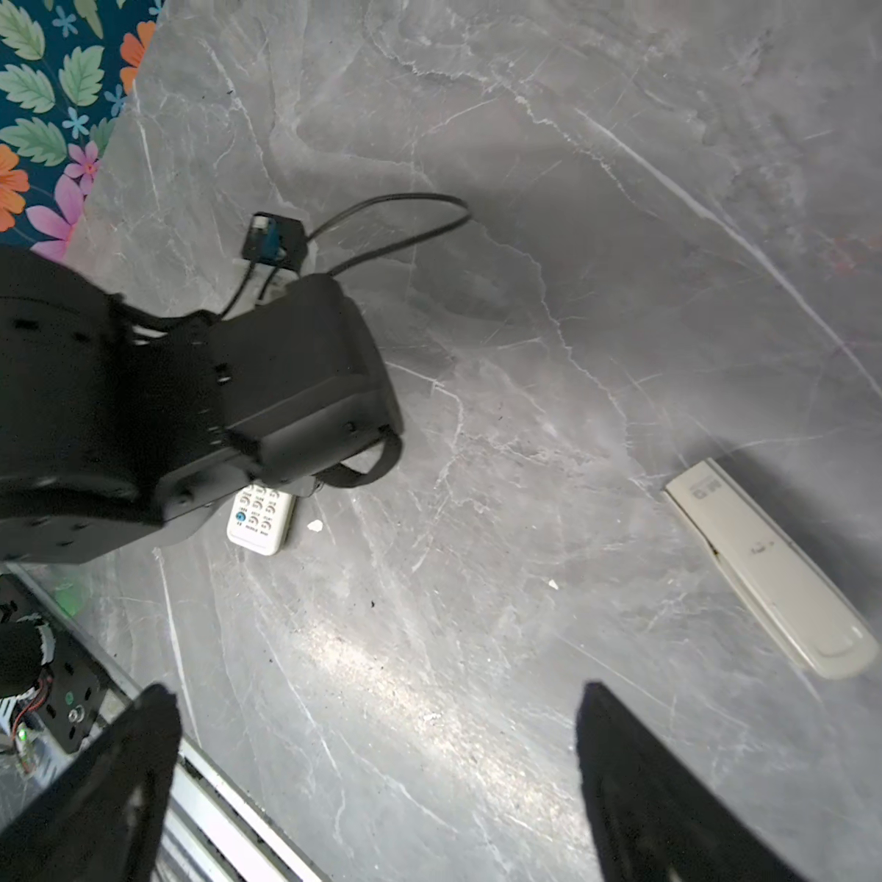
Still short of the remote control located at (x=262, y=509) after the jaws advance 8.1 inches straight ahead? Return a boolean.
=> True
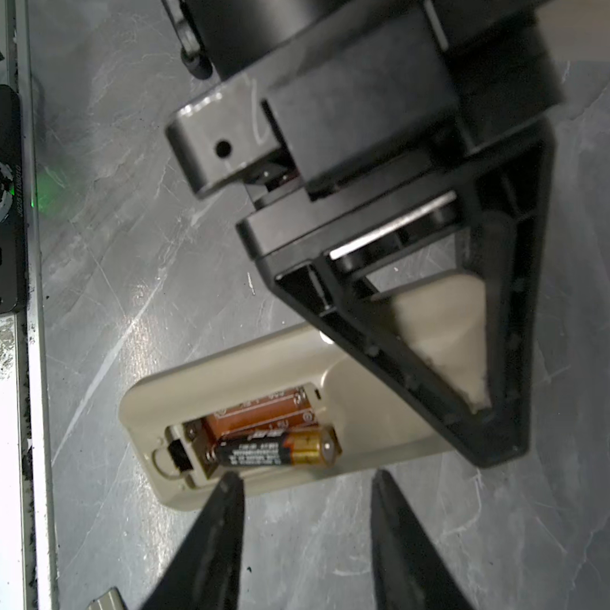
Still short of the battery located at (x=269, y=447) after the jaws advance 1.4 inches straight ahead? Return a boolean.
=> False
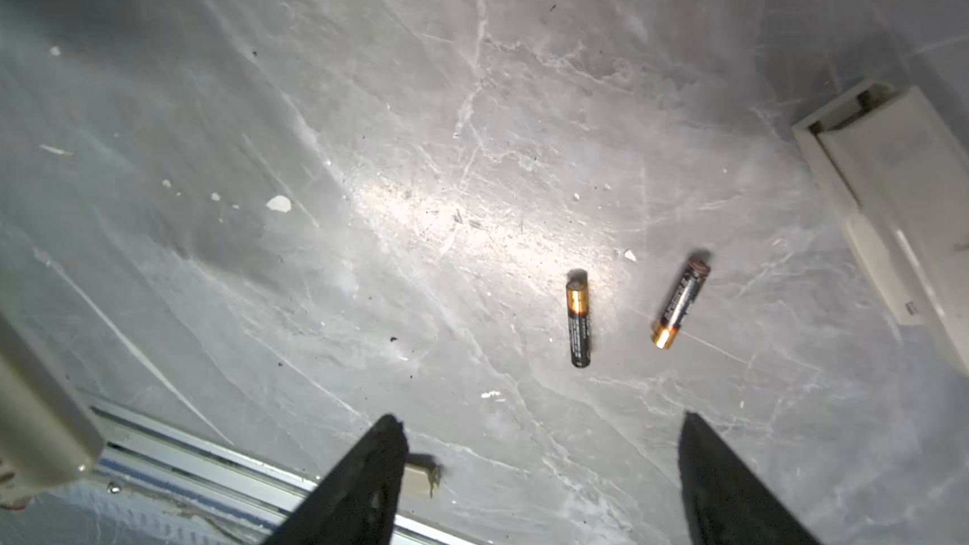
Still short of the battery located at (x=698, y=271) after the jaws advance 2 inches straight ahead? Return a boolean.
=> True
